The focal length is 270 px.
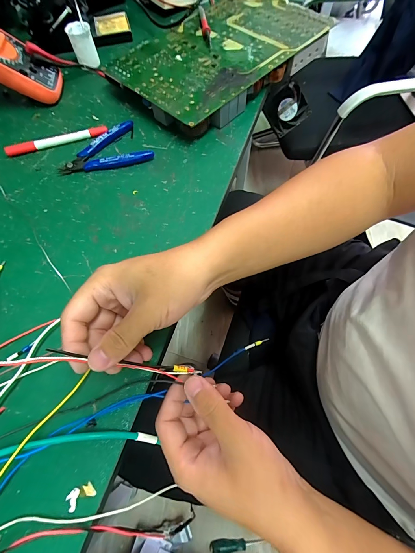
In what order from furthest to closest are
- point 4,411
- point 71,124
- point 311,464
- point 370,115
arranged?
point 370,115, point 71,124, point 311,464, point 4,411

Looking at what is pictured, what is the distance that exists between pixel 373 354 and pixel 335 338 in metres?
0.057

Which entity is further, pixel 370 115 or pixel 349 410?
pixel 370 115

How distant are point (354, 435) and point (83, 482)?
0.290 metres

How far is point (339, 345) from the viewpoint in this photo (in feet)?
1.095

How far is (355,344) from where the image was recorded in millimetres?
314

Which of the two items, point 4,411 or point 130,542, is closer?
point 4,411

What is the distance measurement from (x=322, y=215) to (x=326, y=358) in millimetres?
202

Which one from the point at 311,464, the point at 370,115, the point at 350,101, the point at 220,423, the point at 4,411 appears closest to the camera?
the point at 220,423

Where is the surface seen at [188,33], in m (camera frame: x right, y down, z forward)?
(-0.030, -0.395, 0.438)

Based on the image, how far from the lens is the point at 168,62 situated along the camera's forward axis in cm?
40.5

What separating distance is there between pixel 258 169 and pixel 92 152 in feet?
3.913

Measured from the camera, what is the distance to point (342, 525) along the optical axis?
0.196 metres

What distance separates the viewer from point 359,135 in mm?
866

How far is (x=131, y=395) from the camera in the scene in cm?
24.4

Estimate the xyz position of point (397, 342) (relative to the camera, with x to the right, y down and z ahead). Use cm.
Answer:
(19.1, 6.7, 27.1)

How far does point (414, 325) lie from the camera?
25.9 centimetres

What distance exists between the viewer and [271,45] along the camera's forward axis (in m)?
0.414

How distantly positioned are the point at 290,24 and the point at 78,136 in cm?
38.9

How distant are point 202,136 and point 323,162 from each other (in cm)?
18.3

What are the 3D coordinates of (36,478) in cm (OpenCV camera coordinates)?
(-14.1, 16.7, 22.2)

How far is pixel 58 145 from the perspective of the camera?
0.383m

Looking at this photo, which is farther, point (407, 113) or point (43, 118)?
point (407, 113)
